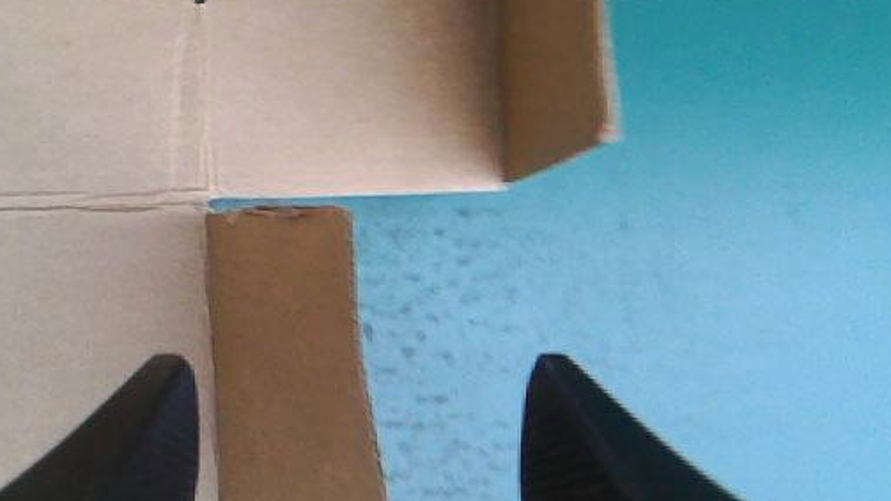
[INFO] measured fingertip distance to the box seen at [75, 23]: 18 cm.
